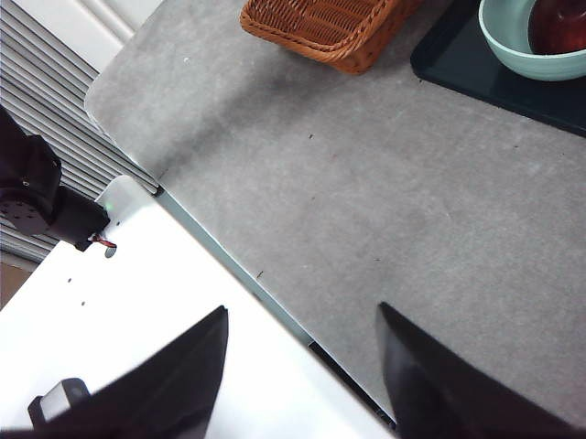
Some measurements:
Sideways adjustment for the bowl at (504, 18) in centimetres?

17.5 to the right

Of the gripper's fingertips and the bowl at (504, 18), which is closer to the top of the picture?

the bowl at (504, 18)

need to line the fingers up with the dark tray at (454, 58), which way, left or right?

right

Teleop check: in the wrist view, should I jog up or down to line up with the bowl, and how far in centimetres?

10.4 up

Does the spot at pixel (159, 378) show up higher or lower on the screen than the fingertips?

lower

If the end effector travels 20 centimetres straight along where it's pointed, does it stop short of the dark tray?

yes

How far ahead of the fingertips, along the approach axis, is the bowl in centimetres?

28.9

